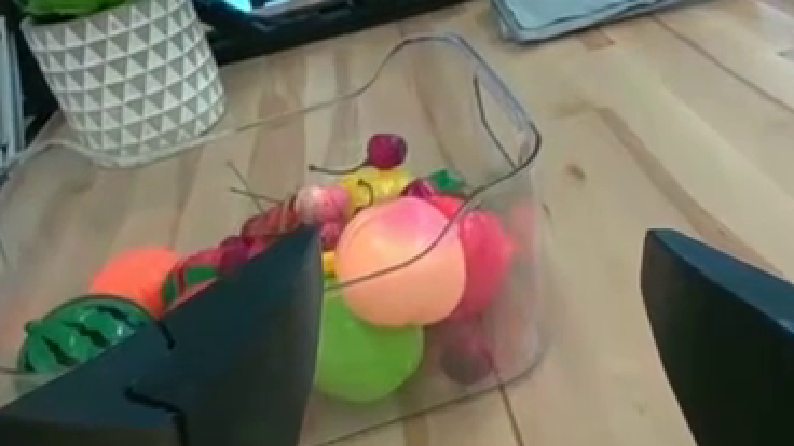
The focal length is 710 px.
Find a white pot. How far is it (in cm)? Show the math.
Location: (128, 65)
Edge pixels: (59, 99), (209, 49)
Size in pixels = sqrt((209 - 59)^2 + (99 - 49)^2) = 158 px
Actual size: about 12.2 cm
Depth = focal length * actual size / size in pixels = 710 * 12.2 / 158 = 54.8 cm
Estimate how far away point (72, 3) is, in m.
0.526
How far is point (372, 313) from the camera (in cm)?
26.4
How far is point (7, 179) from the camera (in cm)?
60.8
